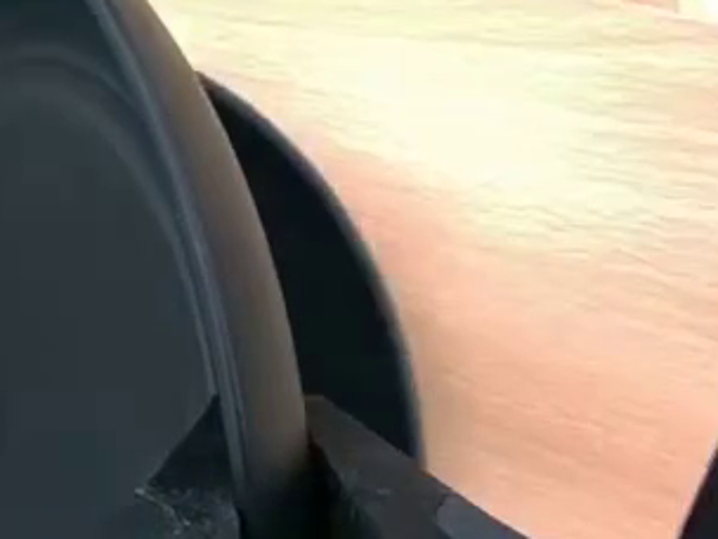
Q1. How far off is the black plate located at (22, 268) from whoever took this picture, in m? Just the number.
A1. 0.159

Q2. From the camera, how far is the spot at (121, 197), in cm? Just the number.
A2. 13.8

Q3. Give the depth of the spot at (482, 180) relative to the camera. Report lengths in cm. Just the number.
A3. 18.4

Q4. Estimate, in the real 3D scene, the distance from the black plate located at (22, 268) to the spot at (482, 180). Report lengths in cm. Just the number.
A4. 10.6

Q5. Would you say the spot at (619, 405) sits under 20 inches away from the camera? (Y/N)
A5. Y

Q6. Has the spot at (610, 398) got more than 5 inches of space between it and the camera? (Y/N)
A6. Y

